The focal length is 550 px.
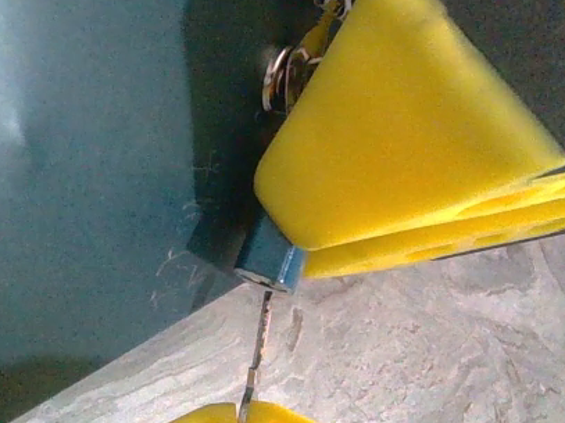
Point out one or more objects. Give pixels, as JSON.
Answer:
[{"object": "key", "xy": [264, 323]}]

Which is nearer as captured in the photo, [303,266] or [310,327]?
[303,266]

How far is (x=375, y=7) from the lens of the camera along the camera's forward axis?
0.073 metres

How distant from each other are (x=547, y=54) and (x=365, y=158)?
0.080 feet

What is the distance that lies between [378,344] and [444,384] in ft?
0.155

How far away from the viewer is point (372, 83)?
74 millimetres

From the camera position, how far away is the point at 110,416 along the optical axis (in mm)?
159

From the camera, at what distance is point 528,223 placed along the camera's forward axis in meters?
0.099

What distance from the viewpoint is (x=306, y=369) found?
0.226 meters

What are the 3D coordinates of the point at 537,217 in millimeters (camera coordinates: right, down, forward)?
(44, 1, 98)

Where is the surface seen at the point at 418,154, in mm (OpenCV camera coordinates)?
(17, -7, 73)

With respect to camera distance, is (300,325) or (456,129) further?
(300,325)

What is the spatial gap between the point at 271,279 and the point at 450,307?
0.908 feet

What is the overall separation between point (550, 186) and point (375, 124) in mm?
25

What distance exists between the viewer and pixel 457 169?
71mm

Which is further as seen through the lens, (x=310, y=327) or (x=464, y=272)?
(x=464, y=272)

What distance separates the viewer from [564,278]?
1.682 ft

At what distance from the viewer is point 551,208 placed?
98 millimetres
